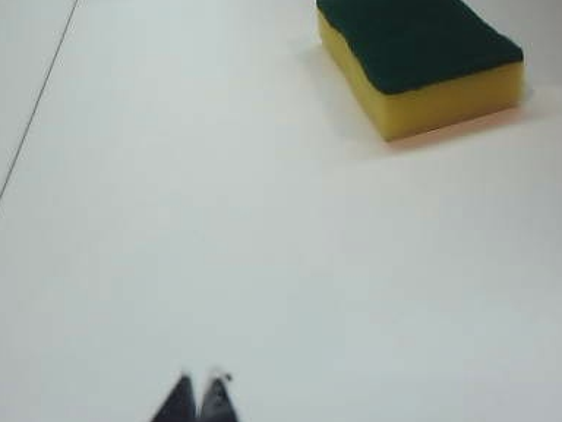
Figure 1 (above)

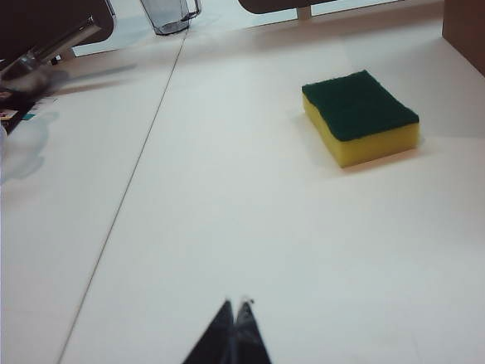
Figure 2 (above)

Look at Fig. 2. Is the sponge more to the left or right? right
